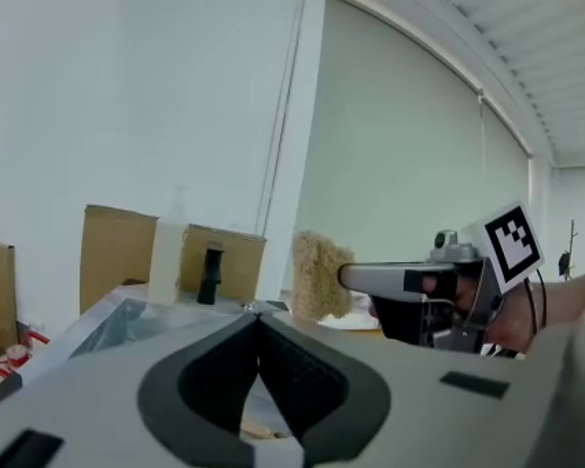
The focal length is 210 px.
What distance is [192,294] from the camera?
55.9cm

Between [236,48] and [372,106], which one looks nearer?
[236,48]

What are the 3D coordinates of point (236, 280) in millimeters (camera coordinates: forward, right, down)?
(644, -175, 153)

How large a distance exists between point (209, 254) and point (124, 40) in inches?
34.76

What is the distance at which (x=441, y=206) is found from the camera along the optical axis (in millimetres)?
1293

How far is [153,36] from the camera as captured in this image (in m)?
0.46

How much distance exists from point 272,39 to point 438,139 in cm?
125.3

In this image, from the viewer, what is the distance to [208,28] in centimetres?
52.9

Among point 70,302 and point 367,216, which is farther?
point 367,216

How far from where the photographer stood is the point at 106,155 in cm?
47.6

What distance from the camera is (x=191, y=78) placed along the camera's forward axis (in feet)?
1.78

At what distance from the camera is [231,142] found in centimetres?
62.3

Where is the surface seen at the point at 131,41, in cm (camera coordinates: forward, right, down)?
(43.0, -57.0, -72.1)

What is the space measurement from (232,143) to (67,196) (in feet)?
2.00

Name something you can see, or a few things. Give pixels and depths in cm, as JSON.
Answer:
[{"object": "scrubber", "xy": [320, 273], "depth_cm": 19.5}]

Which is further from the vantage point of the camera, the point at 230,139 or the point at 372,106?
the point at 372,106

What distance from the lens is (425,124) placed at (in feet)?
3.88

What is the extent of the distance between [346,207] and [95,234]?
1.04 m
